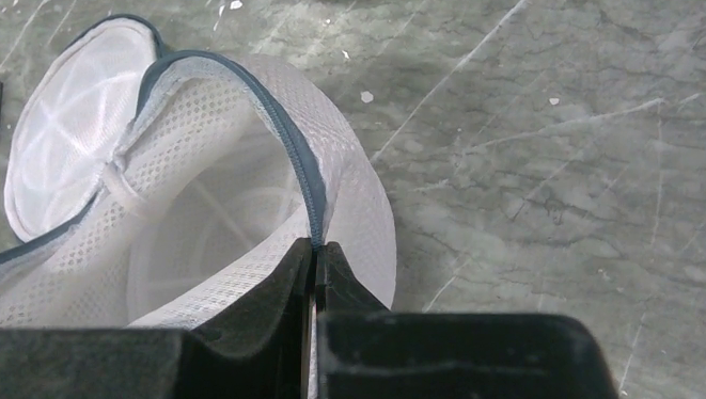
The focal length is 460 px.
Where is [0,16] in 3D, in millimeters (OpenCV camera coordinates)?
(-285, -148, 358)

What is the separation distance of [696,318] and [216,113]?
0.23 m

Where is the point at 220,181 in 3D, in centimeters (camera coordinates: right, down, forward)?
(-6.5, -0.9, 22.3)

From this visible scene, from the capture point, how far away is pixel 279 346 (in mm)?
66

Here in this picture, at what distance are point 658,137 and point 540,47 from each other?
0.07 meters

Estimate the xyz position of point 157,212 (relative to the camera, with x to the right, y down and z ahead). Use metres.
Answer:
(-0.088, 0.006, 0.206)

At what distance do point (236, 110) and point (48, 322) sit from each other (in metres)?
0.12

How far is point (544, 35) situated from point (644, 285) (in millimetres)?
131

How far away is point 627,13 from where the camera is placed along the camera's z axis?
0.751ft

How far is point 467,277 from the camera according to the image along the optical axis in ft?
0.78

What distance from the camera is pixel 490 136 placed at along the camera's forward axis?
0.24 meters

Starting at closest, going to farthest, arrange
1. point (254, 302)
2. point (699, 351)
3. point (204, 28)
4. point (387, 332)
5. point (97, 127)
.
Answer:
point (387, 332)
point (254, 302)
point (699, 351)
point (97, 127)
point (204, 28)

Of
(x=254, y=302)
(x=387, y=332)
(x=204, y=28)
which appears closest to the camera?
(x=387, y=332)

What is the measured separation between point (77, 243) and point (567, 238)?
22.4cm

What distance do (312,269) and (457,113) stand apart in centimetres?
15.8

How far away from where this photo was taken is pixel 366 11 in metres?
0.27

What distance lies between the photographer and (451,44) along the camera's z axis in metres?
0.25

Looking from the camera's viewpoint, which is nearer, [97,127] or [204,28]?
[97,127]

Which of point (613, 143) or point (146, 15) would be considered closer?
point (613, 143)

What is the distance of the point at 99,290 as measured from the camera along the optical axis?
19.9 centimetres

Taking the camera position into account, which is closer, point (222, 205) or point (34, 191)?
point (222, 205)

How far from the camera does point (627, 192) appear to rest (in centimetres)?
22.2

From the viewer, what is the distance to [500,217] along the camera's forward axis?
237 millimetres
